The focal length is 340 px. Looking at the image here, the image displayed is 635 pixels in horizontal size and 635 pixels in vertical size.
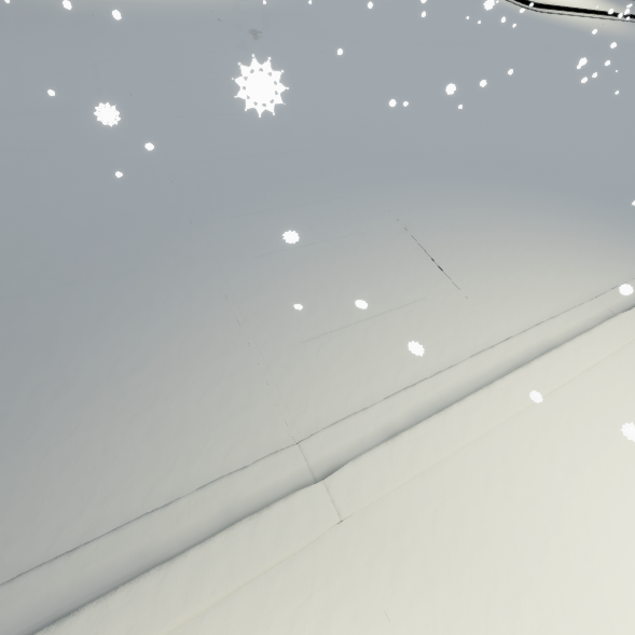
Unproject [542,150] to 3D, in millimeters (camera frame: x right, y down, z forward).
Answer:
(5300, -3920, 8119)

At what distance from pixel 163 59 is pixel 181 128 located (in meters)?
2.78

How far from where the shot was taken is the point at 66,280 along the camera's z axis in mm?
3839

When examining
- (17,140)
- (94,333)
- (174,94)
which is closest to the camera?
(94,333)

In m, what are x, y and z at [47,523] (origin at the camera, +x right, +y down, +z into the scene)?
(-2.01, 1.54, 2.57)

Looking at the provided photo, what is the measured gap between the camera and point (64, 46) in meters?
7.02

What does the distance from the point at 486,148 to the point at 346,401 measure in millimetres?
7074

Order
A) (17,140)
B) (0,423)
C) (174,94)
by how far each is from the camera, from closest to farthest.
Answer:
(0,423), (17,140), (174,94)

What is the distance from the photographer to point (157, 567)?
2.31 m

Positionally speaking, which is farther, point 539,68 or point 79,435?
point 539,68

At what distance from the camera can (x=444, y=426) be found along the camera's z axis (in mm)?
3225

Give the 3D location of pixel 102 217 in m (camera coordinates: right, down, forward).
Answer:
(-2.75, -1.28, 4.49)

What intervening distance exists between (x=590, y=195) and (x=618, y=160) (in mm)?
2654

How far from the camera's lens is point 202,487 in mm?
2817

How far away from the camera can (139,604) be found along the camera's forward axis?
7.09 ft

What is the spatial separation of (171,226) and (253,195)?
4.40ft

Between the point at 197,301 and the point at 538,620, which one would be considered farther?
the point at 197,301

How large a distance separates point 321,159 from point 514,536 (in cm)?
597

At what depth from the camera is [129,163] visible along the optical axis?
17.2ft

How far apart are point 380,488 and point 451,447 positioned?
0.80 meters

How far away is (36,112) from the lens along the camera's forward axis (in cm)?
559

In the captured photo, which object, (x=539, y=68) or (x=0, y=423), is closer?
(x=0, y=423)

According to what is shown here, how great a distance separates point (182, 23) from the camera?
883 centimetres
